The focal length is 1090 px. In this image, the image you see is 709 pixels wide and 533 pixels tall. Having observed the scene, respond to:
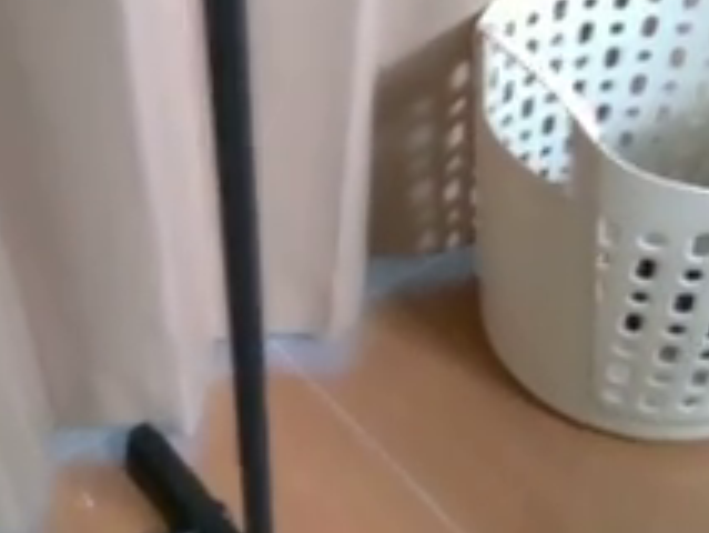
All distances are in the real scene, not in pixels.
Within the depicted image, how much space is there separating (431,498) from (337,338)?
199 mm

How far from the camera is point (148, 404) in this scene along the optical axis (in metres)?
0.980

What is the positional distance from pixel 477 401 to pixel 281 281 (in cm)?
22.4

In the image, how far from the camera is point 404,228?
45.48 inches

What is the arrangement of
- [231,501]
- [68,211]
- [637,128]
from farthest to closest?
[637,128] > [231,501] > [68,211]

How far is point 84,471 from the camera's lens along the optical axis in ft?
3.303

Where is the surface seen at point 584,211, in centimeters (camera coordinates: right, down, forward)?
(17.0, -4.3, 84.1)

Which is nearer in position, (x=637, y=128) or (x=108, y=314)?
(x=108, y=314)

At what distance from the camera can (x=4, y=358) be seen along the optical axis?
0.855m

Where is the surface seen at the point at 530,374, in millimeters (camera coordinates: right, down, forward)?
(162, 99, 1051)

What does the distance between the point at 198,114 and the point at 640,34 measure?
0.489 m

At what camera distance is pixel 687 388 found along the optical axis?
3.170 feet

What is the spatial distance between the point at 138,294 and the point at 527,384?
0.399 meters

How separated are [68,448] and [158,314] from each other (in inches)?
7.81

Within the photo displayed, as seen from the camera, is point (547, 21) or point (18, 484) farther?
point (547, 21)

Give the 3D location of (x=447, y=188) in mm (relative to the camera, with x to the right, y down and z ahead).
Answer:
(92, -83, 1136)

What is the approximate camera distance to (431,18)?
0.977 meters

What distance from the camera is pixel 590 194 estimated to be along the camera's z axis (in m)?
0.825

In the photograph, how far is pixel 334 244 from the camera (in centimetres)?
101.5

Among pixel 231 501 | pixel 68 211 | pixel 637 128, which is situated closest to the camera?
pixel 68 211

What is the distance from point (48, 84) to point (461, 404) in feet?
1.743

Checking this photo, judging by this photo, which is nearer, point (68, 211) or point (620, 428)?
point (68, 211)

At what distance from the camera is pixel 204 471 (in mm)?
1006
